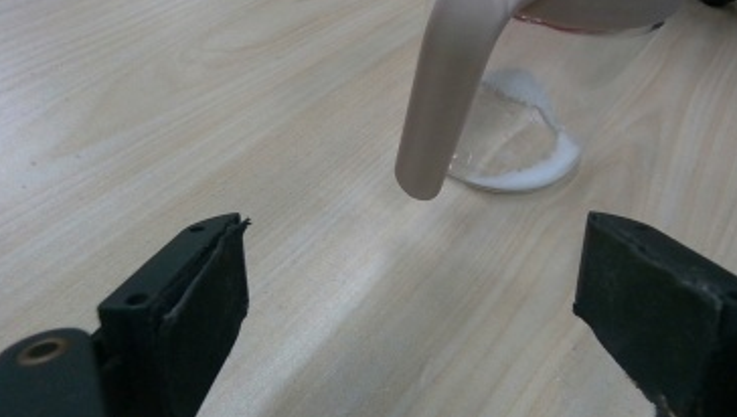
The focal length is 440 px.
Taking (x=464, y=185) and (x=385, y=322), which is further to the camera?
(x=464, y=185)

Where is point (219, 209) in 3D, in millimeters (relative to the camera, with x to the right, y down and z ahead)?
(-55, 0, 164)

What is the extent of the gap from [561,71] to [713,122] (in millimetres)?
140

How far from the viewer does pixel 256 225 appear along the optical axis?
0.528 feet

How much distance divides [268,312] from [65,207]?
0.085 metres

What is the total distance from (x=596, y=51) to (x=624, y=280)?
8.2cm

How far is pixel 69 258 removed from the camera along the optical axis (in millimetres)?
147

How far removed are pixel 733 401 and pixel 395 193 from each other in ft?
0.410

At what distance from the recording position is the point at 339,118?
198 mm

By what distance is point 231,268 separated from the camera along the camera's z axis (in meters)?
0.085

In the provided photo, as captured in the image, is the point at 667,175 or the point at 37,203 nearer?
the point at 37,203

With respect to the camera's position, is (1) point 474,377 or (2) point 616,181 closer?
(1) point 474,377

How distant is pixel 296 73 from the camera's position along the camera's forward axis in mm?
214

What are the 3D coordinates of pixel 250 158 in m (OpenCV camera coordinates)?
(-0.048, -0.020, 0.179)

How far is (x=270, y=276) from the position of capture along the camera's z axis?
14.9 centimetres

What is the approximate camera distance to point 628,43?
0.128 meters

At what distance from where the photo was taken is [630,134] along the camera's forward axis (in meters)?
0.207

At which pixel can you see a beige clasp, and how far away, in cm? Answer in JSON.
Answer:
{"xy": [450, 84], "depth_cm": 11.2}
